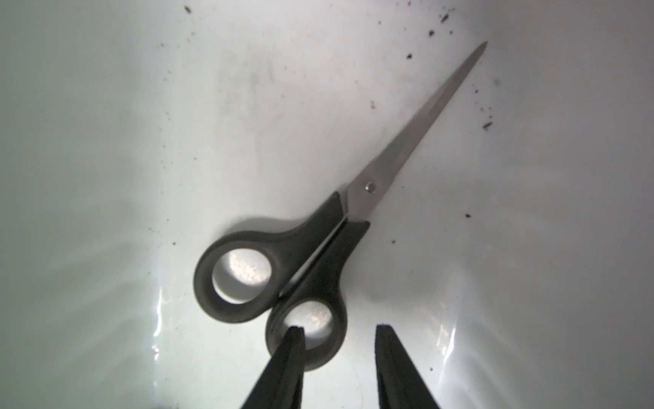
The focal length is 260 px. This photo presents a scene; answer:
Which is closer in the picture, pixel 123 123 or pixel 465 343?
pixel 123 123

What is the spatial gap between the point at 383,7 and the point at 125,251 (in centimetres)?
12.5

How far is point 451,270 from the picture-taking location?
0.110m

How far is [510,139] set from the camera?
99 millimetres

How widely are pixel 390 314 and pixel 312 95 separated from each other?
92mm

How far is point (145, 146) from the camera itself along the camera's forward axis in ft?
0.302

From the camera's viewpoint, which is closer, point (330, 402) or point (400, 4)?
point (400, 4)

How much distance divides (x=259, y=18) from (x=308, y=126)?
0.128 ft

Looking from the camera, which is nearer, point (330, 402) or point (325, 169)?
point (325, 169)

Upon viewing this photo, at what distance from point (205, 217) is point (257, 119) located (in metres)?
0.042

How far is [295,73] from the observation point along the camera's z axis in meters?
0.094

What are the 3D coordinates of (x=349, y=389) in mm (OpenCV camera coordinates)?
(10, 81, 120)

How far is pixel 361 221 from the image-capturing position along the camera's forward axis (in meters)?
0.102

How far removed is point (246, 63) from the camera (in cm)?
9.3

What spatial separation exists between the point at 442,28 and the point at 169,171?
112 millimetres

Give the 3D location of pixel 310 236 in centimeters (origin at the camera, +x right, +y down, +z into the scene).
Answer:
(-0.6, 1.1, 9.9)

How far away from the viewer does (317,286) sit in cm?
10.1

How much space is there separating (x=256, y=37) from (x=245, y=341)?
0.116m

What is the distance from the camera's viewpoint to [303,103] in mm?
96

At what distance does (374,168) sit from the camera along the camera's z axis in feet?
0.323

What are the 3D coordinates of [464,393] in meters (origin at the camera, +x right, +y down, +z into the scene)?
(0.062, 0.080, 0.117)
